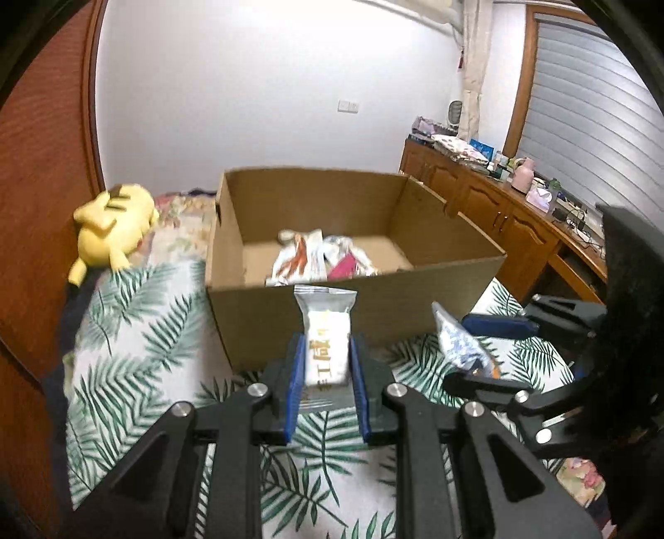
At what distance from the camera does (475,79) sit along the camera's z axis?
1324 mm

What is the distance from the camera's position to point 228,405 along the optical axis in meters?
0.069

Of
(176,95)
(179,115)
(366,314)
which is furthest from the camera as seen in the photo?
(179,115)

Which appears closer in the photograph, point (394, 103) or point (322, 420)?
point (322, 420)

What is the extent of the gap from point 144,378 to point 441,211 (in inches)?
17.33

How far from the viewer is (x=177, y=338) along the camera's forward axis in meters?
0.247

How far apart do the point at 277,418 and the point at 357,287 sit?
12.9 centimetres

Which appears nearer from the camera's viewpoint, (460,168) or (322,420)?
(322,420)

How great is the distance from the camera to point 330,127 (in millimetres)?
1762

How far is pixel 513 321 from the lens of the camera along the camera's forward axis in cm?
14.7

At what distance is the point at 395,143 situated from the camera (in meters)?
2.012

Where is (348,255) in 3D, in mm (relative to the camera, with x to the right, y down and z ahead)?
(25, -26, 336)

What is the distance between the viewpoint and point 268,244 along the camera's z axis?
0.406m

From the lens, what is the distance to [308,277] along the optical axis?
311mm

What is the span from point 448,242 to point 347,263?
0.153 metres

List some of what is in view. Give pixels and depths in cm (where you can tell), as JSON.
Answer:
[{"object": "slim white wafer pack", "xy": [327, 332], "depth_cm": 12.0}, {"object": "wooden panel", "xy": [46, 166]}, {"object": "open box", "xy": [436, 298]}, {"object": "leaf-print sheet", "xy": [124, 352], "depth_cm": 21.3}, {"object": "dresser", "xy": [498, 211], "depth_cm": 126.9}, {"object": "yellow plush", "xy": [111, 224]}]

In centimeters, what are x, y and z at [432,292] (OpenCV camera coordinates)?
(10.0, 1.7, 23.5)

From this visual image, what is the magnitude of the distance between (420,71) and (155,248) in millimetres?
2302
